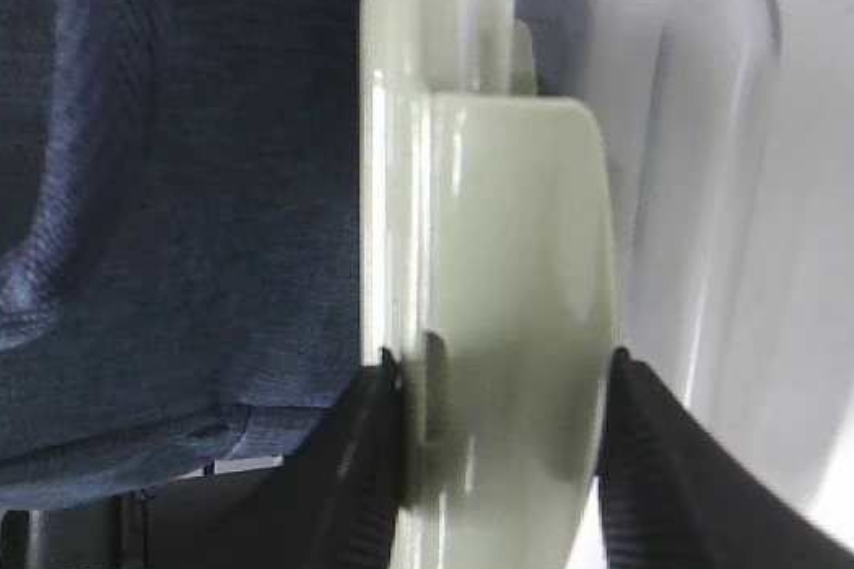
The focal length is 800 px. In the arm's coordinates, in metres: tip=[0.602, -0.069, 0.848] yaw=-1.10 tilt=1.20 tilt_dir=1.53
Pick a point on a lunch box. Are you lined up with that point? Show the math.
Lunch box: at (506, 293)
Going straight down, the gripper lands at: (824, 387)
Offset right in the image ≈ 0.018 m (measured in the arm's xy plane; from this camera angle, the point appears left of the landing spot)
Offset up in the image ≈ 0.019 m
Image right, in the arm's axes = (cos(yaw), sin(yaw)) = (cos(-1.10), sin(-1.10)) = (0.454, -0.891)
Image up, in the arm's axes = (-sin(yaw), cos(yaw)) = (0.891, 0.454)
Move = offset right × image right + offset up × image up = 0.018 × (0.454, -0.891) + 0.019 × (0.891, 0.454) = (0.025, -0.007) m
Goal = tip + move = (0.602, -0.069) + (0.025, -0.007) = (0.627, -0.076) m
Distance to move = √(0.025² + (-0.007)²) = 0.026 m
Lined up (within 0.02 m)? 0.026 ≥ 0.02, so no
